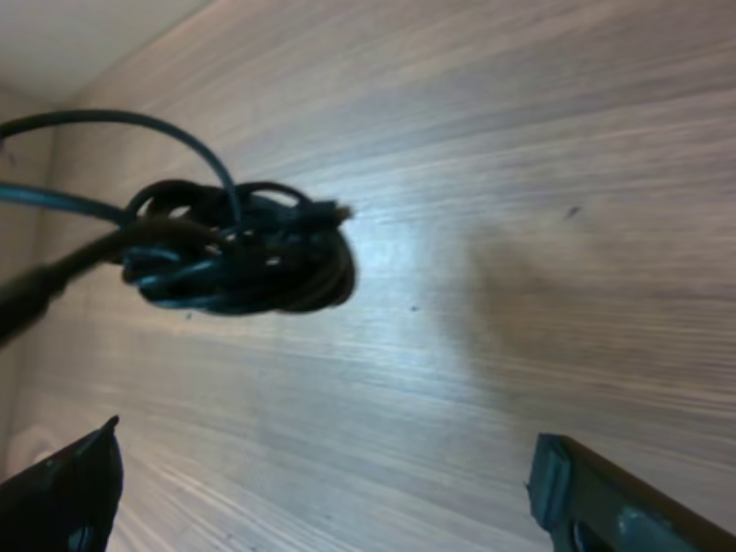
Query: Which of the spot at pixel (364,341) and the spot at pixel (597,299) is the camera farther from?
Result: The spot at pixel (364,341).
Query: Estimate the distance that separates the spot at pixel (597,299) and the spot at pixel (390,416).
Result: 150mm.
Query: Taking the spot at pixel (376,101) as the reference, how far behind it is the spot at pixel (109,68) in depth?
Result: 347mm.
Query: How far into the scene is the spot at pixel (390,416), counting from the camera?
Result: 336mm.
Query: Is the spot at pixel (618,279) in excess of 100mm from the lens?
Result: Yes.
